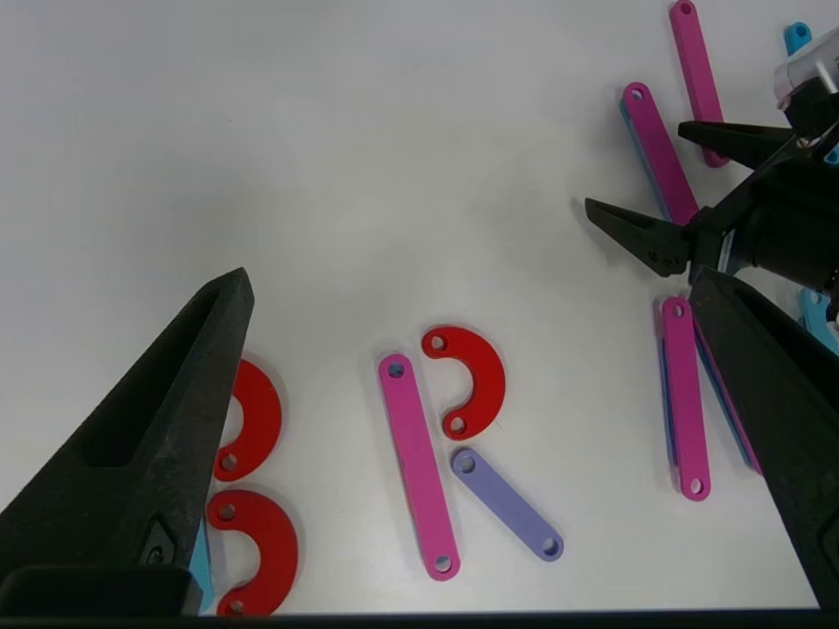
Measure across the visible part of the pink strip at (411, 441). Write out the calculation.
Actual size ≈ 13.2 cm
Edges: (391, 354), (445, 579)
Size in pixels = √((445 - 391)² + (579 - 354)²) = 231 px
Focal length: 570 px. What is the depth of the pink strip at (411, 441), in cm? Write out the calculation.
Depth = focal length × actual size / size in pixels = 570 × 13.2 / 231 = 32.6 cm
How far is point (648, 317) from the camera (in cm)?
37.6
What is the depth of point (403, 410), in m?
0.326
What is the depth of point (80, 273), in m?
0.315
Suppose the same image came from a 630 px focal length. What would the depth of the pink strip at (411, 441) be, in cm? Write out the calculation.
Depth = focal length × actual size / size in pixels = 630 × 13.2 / 231 = 36.0 cm
